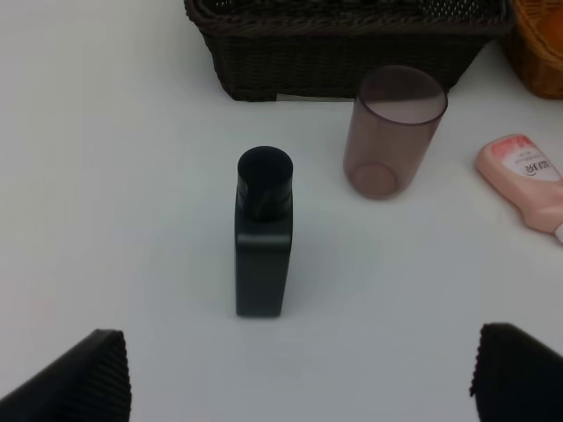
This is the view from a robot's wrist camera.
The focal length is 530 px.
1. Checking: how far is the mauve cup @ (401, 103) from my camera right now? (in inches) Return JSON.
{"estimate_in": 16.4}
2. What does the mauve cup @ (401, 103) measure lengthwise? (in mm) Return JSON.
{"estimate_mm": 112}
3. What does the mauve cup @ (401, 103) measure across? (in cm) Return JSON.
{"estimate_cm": 6.2}
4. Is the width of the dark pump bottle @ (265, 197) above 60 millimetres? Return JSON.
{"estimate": false}
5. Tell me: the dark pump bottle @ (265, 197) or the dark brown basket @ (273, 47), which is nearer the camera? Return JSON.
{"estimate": "dark pump bottle"}
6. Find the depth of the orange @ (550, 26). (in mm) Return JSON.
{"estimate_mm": 588}
